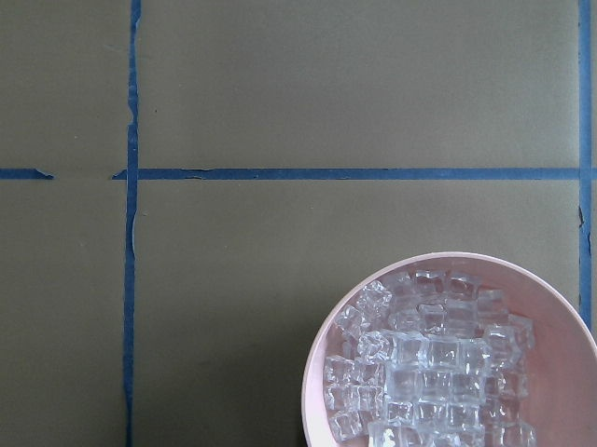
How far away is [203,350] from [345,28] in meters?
0.32

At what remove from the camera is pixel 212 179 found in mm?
392

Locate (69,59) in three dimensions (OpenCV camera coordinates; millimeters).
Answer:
(-213, -151, 398)

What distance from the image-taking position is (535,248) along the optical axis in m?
0.38

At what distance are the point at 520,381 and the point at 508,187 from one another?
0.530ft

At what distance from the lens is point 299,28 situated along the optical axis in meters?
0.39

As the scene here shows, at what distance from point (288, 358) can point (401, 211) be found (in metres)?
0.17

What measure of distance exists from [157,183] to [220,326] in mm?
142

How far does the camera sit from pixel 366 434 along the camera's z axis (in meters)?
0.33

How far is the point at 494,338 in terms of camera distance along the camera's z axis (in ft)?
1.07

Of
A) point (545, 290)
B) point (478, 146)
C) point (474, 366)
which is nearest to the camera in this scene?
point (545, 290)

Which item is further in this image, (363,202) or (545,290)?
(363,202)

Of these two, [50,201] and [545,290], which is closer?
[545,290]

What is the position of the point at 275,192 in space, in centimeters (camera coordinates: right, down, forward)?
(-2.2, -2.7, 38.9)

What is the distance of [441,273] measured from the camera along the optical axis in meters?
0.34

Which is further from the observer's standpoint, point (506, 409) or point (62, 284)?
point (62, 284)

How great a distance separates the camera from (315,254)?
38.7 centimetres

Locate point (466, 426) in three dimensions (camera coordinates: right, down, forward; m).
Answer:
(0.127, 0.156, 0.327)

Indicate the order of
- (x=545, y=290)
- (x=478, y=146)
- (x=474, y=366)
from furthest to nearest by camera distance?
(x=478, y=146) → (x=474, y=366) → (x=545, y=290)

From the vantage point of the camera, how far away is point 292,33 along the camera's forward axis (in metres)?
0.39

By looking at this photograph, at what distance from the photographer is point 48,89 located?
39.9cm

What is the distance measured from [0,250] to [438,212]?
0.40m

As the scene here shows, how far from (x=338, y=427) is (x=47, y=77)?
400mm
